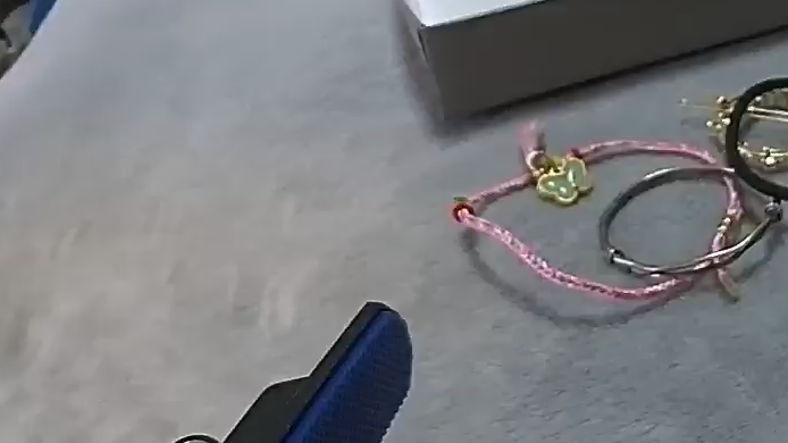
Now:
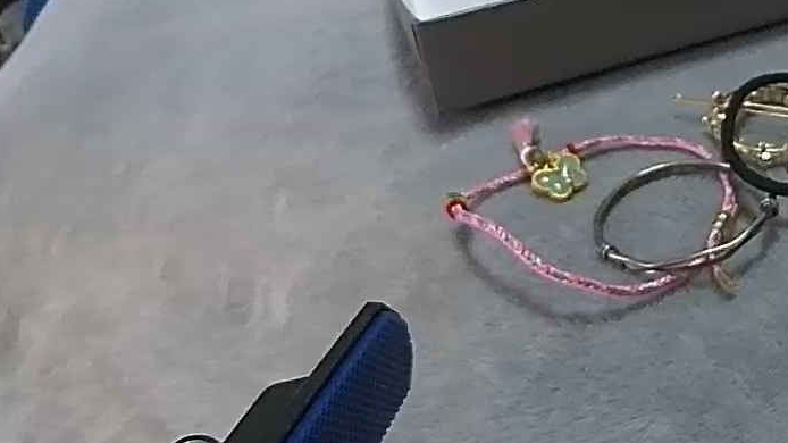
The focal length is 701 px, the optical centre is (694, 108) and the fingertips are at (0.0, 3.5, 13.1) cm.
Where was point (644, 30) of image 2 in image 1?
[650, 34]
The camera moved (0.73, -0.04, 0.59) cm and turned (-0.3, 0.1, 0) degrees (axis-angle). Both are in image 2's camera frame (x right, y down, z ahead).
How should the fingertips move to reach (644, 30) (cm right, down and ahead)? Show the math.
Match in image 1: (650, 34)
Lens distortion: small
Without the rotation = (650, 34) rotated by (0.3, -0.1, 0) degrees = (649, 30)
Shift in x = 649 − 644 = 5 px, too small to triangulate
Depth by eye ≈ 24.7 cm
Right of the camera = (x − centre x) × depth / focal length = (644 − 694) × 24.7 / 701 = -1.8 cm
Down from the camera = (y − centre y) × depth / focal length = (30 − 108) × 24.7 / 701 = -2.7 cm
Offset = (right, down, depth) − fingertips = (-1.8, -2.7, 24.7) − (0.0, 3.5, 13.1) = (-1.8, -6.2, 11.6) cm
If I closed now, would that point be between the fingertips? no
